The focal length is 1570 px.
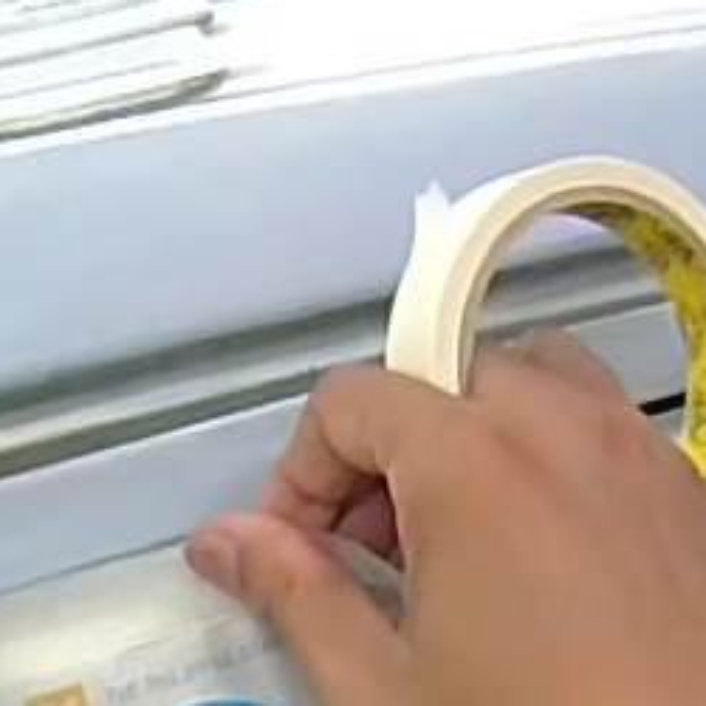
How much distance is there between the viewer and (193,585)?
35.6 cm

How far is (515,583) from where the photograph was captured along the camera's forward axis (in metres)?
0.283

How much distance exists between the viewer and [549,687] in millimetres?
277

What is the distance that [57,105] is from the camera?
43.5 centimetres

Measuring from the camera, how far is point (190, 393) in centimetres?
40.9

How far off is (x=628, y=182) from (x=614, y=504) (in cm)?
9.3

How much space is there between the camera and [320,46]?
0.464 metres

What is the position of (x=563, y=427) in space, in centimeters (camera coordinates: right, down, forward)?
(4.0, 1.4, 30.3)

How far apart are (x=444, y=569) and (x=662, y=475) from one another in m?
0.051

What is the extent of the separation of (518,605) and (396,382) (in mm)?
60

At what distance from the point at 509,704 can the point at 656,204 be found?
13.6 centimetres

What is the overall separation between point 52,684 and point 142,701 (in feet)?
0.067

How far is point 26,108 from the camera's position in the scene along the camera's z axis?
43.2 centimetres

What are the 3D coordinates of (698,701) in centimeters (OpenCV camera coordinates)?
(6.2, 6.2, 28.0)

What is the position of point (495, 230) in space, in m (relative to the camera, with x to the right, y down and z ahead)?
(0.030, -0.026, 0.340)

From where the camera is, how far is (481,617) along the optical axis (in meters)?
0.283

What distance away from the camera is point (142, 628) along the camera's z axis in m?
0.351
